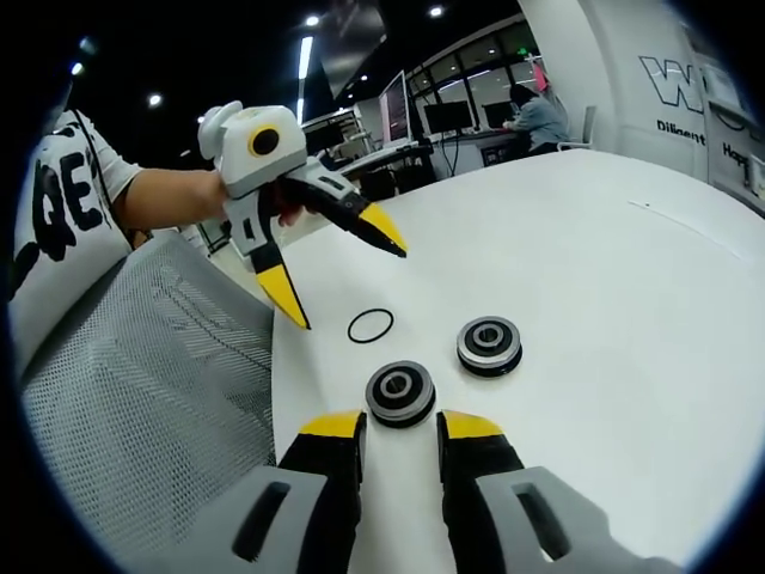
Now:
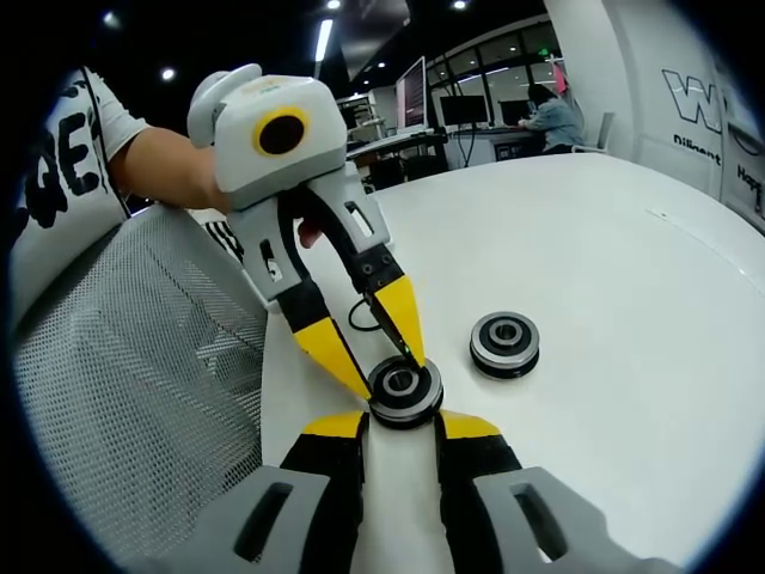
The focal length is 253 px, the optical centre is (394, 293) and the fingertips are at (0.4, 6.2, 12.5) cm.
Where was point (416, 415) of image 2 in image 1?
[410, 414]
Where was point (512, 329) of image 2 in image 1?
[494, 332]
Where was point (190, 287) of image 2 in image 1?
[198, 313]
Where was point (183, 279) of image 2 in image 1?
[191, 305]
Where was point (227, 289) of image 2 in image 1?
[233, 313]
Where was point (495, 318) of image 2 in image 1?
[478, 323]
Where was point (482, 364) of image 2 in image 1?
[468, 365]
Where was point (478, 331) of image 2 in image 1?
[463, 336]
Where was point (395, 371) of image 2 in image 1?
[390, 376]
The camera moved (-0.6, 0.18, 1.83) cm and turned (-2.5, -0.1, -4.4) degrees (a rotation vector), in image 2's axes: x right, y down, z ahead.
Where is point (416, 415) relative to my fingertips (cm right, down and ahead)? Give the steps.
Match in image 1: (410, 414)
Lens distortion: small
Without the rotation = (410, 414) rotated by (2.5, 0.1, 4.4) degrees = (401, 402)
Disparity in x = 401 − 416 = -15 px
Pixels from centre = 401 − 394 = 7 px
Depth = (focal length × move right − pixels from centre × move ahead) ÷ disparity = (253 × (-0.6) − 7 × 1.83) ÷ (-15) = (-151.8 − 12.81) ÷ (-15) = -164.61 ÷ (-15) = 11.0 cm
Right of the camera ≈ 1.0 cm
Down from the camera ≈ 5.8 cm
From the fingertips = (right, down, depth) − fingertips = (1.0, 5.8, 11.0) − (0.4, 6.2, 12.5) = (0.6, -0.4, -1.5) cm
Between the fingers? yes
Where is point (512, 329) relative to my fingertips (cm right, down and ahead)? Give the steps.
Match in image 1: (494, 332)
Lens distortion: too large to triangulate
Depth by eye ≈ 13.5 cm
Right of the camera ≈ 6.9 cm
Down from the camera ≈ 2.1 cm
From the fingertips = (right, down, depth) − fingertips = (6.9, 2.1, 13.5) − (0.4, 6.2, 12.5) = (6.5, -4.1, 1.0) cm
Between the fingers? no
